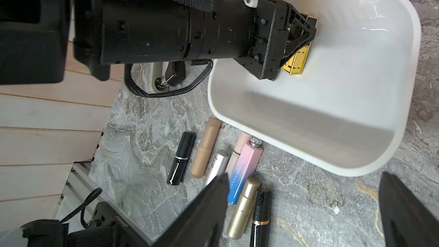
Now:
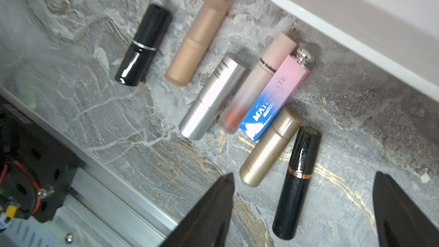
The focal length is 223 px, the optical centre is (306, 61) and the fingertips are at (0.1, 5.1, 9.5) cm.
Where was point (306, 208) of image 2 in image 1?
out of view
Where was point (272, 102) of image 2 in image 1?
[240, 176]
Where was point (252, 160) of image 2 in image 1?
[233, 219]
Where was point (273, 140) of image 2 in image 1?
[242, 201]
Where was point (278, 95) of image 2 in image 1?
[243, 171]
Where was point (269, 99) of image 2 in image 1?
[238, 174]
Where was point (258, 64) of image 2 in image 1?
[232, 153]
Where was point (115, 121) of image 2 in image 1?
[168, 213]
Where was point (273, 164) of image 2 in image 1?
[246, 221]
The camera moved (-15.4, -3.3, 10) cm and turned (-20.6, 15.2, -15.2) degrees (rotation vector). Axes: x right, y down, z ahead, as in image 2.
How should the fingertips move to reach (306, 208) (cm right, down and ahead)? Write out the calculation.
Match in image 1: out of view, so can't triangulate
Estimated depth ~ 18.7 cm
Right of the camera ~ 0.0 cm
Down from the camera ~ 11.5 cm
Offset = (right, down, depth) - fingertips = (0.0, 11.5, 18.7) - (0.1, 5.1, 9.5) = (-0.1, 6.4, 9.2) cm
Between the fingers? no
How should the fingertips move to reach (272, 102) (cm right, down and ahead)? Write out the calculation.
Match in image 1: (240, 176)
Lens distortion: small
Without the rotation = (240, 176) rotated by (20.6, -15.2, 15.2) degrees = (160, 67)
Disparity in x = 160 - 272 = -112 px
Pixels from centre = 160 - 306 = -146 px
Depth = (focal length * move right - pixels from centre * move ahead) / disparity = (223 * (-15.4) - (-146) * 10) / (-112) = (-3434.2 - (-1460)) / (-112) = -1974.2 / (-112) = 17.6 cm
Right of the camera ~ -2.7 cm
Down from the camera ~ 3.0 cm
Offset = (right, down, depth) - fingertips = (-2.7, 3.0, 17.6) - (0.1, 5.1, 9.5) = (-2.8, -2.1, 8.1) cm
Between the fingers? no
